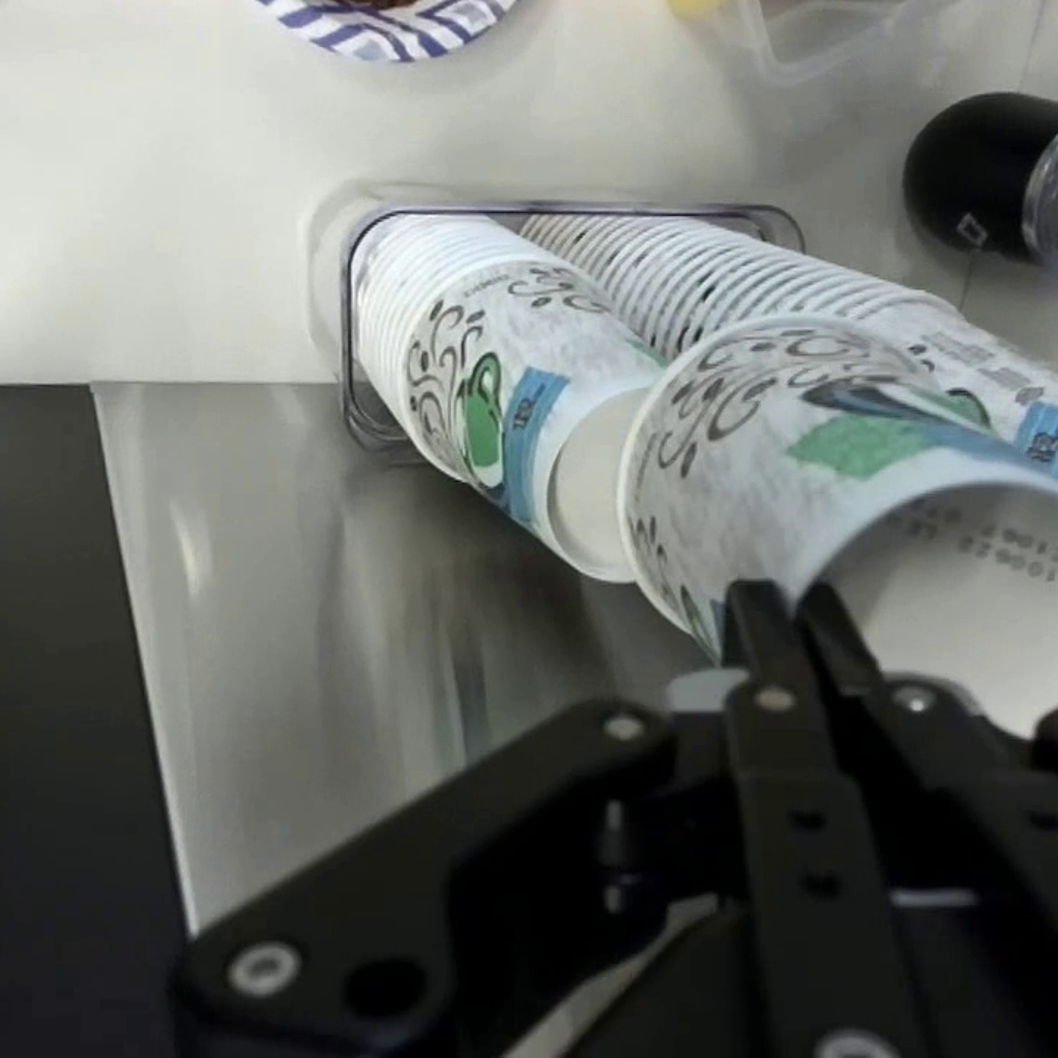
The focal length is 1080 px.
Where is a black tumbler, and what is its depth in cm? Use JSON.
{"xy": [986, 177], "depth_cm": 57.0}
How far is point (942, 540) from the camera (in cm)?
17.7
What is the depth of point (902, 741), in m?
0.12
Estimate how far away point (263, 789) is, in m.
0.27
